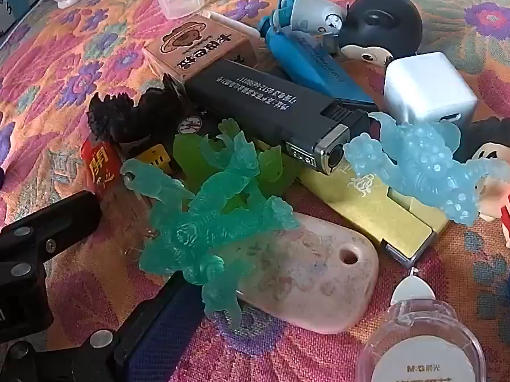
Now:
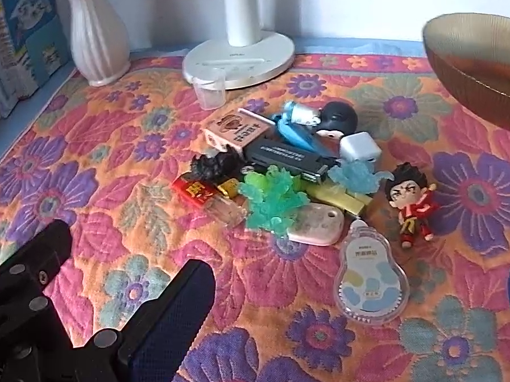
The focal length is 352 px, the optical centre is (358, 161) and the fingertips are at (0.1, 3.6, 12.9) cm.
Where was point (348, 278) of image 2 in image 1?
out of view
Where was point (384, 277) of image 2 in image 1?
out of view
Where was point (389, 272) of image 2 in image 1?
out of view
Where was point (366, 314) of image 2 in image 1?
out of view
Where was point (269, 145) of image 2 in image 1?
[236, 74]
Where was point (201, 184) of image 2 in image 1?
[105, 153]
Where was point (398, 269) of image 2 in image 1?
out of view
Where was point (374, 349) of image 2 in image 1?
out of view
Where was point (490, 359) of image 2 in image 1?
out of view
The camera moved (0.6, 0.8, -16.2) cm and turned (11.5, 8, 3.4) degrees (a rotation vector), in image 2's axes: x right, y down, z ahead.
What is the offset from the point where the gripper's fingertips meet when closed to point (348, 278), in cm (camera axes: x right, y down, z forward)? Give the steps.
Same point in image 1: out of view, so can't triangulate
Depth: about 21.0 cm
Right of the camera: about -0.7 cm
Down from the camera: about 7.3 cm
From the fingertips = (right, down, depth) - fingertips = (-0.7, 7.3, 21.0) - (0.1, 3.6, 12.9) = (-0.8, 3.7, 8.1) cm
Between the fingers? no
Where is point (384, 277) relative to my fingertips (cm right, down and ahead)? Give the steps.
Same point in image 1: out of view, so can't triangulate
Depth: about 21.2 cm
Right of the camera: about 1.6 cm
Down from the camera: about 7.3 cm
From the fingertips = (right, down, depth) - fingertips = (1.6, 7.3, 21.2) - (0.1, 3.6, 12.9) = (1.5, 3.7, 8.3) cm
Between the fingers? no
